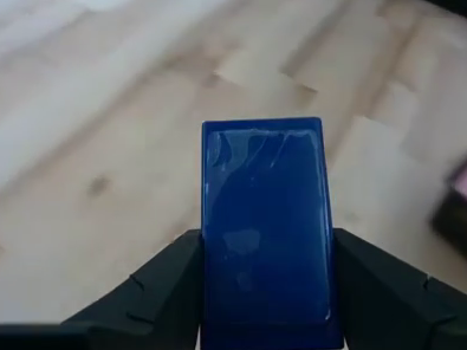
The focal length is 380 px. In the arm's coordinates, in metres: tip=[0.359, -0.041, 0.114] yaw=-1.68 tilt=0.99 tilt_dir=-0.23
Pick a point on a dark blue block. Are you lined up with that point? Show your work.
Dark blue block: pixel (268, 234)
Going straight down, the gripper lands at: (269, 243)
Gap right in the picture: about -0.006 m
Gap up in the picture: about -0.010 m, after correcting for the viewing angle (in raw pixels, the point is above the landing spot)
Picture right, in the arm's axes = (cos(yaw), sin(yaw)) = (cos(-1.68), sin(-1.68)) = (-0.109, -0.994)
Picture up, in the arm's axes = (-sin(yaw), cos(yaw)) = (0.994, -0.109)
Move = gap right * picture right + gap up * picture up = -0.006 * (-0.109, -0.994) + (-0.010) * (0.994, -0.109) = (-0.009, 0.007) m
Goal = tip + move = (0.359, -0.041) + (-0.009, 0.007) = (0.350, -0.034) m
Distance to move = sqrt((-0.009)^2 + 0.007^2) = 0.011 m
Lined up (within 0.02 m)? 0.011 < 0.02, so yes
